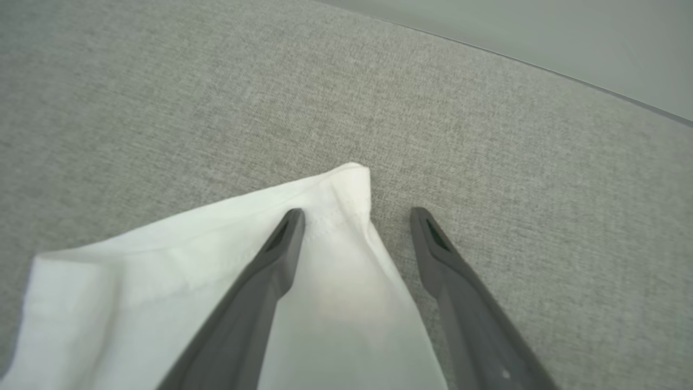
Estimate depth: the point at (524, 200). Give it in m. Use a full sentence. In camera coordinates, the point at (524, 200) has a depth of 0.118 m.
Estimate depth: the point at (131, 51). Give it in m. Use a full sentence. In camera coordinates, the point at (131, 51) has a depth of 0.129 m.
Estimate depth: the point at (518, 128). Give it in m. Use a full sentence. In camera coordinates, the point at (518, 128) has a depth of 0.130 m.
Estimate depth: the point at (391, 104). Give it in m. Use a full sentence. In camera coordinates, the point at (391, 104) has a depth of 0.127 m.
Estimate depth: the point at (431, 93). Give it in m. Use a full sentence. In camera coordinates, the point at (431, 93) has a depth of 0.131 m.
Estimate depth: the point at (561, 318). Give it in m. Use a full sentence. In camera coordinates, the point at (561, 318) has a depth of 0.107 m.
